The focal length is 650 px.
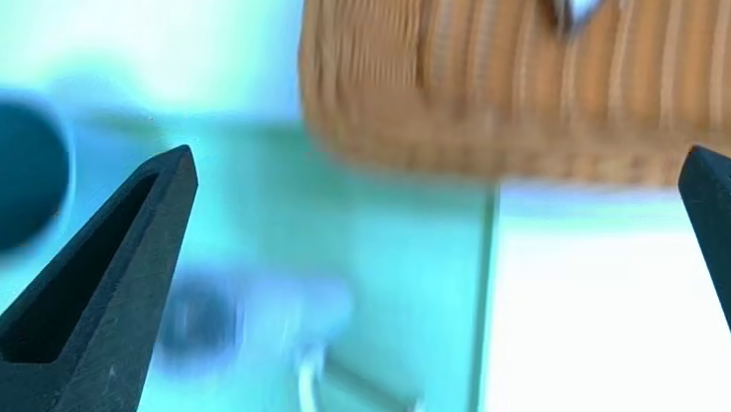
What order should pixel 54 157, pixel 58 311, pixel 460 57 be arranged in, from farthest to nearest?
pixel 460 57 > pixel 54 157 > pixel 58 311

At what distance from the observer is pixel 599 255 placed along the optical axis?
315 millimetres

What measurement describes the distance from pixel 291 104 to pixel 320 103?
98 millimetres

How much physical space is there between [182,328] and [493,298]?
162mm

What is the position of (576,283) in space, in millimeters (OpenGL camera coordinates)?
(104, -38, -315)

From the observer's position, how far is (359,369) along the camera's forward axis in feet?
1.070

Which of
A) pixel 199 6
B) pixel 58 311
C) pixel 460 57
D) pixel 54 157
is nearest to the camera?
pixel 58 311

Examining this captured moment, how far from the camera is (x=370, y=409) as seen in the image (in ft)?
1.059

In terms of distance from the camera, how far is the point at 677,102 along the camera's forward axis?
30.7cm

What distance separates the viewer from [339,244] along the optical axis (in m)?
0.336

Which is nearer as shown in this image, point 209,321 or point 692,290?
point 692,290

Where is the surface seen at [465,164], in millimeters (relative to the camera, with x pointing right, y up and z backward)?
(38, 16, -244)

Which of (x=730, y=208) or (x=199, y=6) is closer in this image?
(x=730, y=208)

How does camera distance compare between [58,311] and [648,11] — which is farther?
[648,11]

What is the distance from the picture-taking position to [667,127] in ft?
0.999

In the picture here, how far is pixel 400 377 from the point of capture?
1.057ft

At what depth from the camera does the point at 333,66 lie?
0.258 metres

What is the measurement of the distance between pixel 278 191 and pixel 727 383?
0.240m

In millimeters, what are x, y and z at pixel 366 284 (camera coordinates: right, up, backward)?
(1, -40, -331)

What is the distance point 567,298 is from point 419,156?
0.122 m

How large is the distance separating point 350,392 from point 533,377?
0.091 metres

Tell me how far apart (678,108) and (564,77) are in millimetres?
56

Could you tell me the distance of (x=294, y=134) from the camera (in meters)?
0.347
